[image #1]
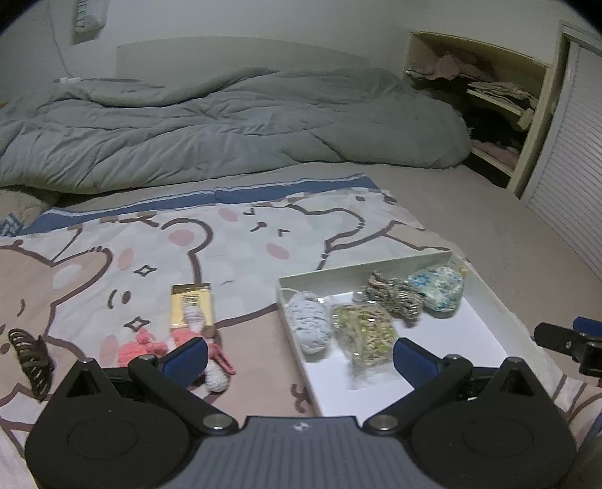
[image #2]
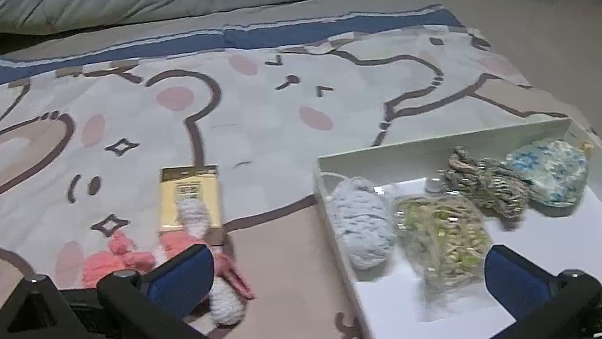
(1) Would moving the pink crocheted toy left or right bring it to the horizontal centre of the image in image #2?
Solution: Right.
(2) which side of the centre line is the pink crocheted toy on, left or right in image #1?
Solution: Left.
